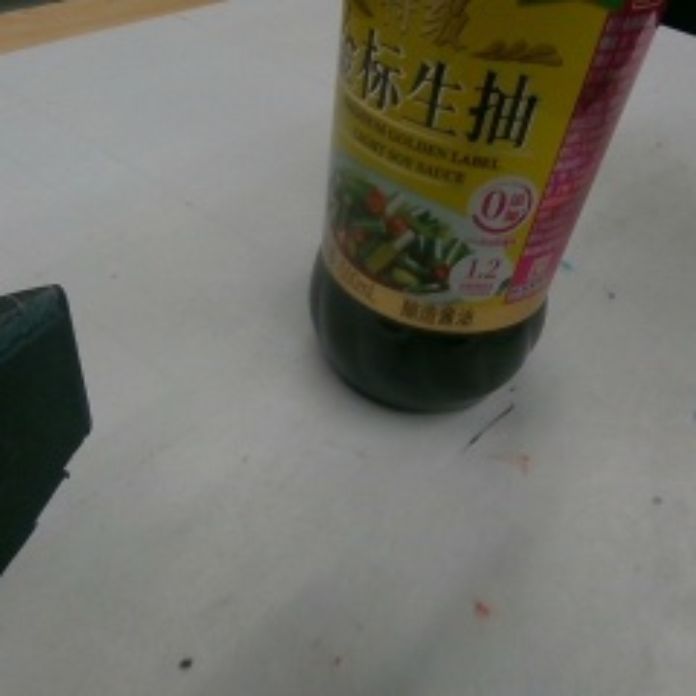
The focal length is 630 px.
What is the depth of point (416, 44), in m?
0.110
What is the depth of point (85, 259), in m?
0.208
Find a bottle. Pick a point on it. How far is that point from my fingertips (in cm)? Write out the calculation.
Where the fingertips would meet: at (387, 321), depth: about 10.8 cm
Bottle: at (485, 82), depth: about 11.0 cm
Ahead = object depth - fingertip depth = 11.0 - 10.8 = 0.2 cm
Right of the fingertips: about 1.7 cm
Down from the fingertips: about -4.2 cm
Straight-line distance = sqrt(ahead^2 + right^2 + down^2) = sqrt(0.2^2 + 1.7^2 + (-4.2)^2) = 4.5 cm
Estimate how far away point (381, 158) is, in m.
0.128
